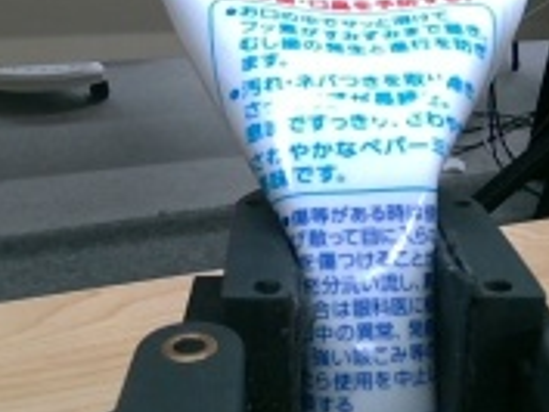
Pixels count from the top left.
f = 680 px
Q1. Point <299, 215> or point <38, 184>, farther from camera?
A1. point <38, 184>

Q2. At what distance from the camera does the tube at <345, 144> appear? Report lengths in cm. Round it.
A2. roughly 9cm

Q3. Now find how far point <299, 215> is from the tube at <345, 144>. Report lengths in cm. Round it.
A3. roughly 1cm

Q4. What is the Euclidean distance between point <258, 314> and point <38, 184>? Report lengths in cm. Round it.
A4. roughly 157cm

Q5. How far does point <200, 128> lie from the point of view of this shot? Report lengths in cm. Round it.
A5. roughly 184cm

Q6. Find the depth of point <131, 48>. Report lengths in cm. Round it.
A6. roughly 134cm

Q7. Camera-wise, point <41, 267> or point <209, 391>, which is closer?
A7. point <209, 391>

Q8. Where along the depth axis is point <258, 314>, counting from the camera? Report lengths in cm. Round it.
A8. roughly 8cm

